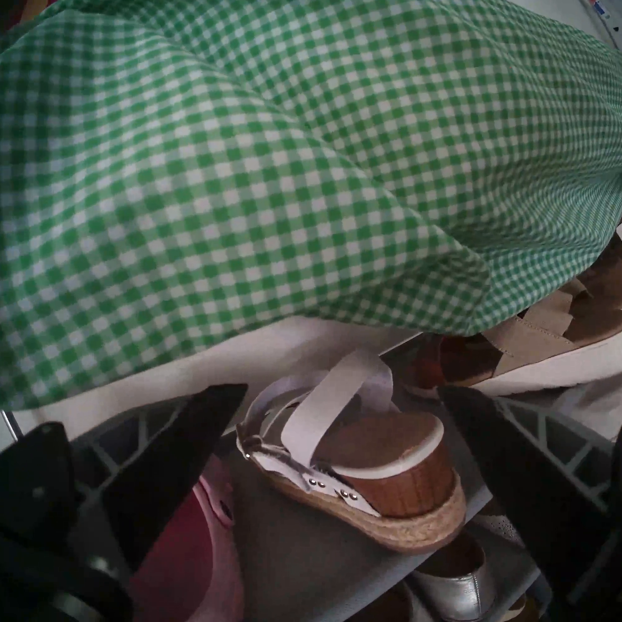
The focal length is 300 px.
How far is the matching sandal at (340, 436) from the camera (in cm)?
18.3
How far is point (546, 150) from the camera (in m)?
0.111
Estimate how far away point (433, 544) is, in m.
0.143
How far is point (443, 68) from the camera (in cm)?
8.8
